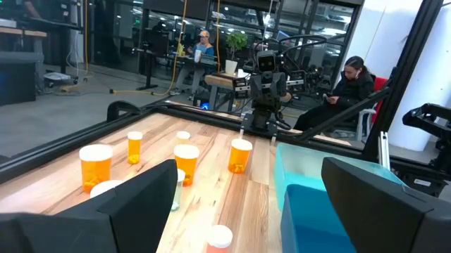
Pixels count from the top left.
[request] A pointer held at the round white cap located at (94, 153) should indicate the small white cap located at (221, 235). Which way in the image does it aim horizontally, left or right?
[reply] Right.
[request] To make more packing room between the gripper and the round white cap located at (94, 153), which direction should the round white cap located at (94, 153) be pushed, as seen from the camera, left or right?
[reply] Left.
[request] With a dark bar growing down from the image's top, would the round white cap located at (94, 153) stay uncovered longer than the small white cap located at (221, 235)?
[reply] No.
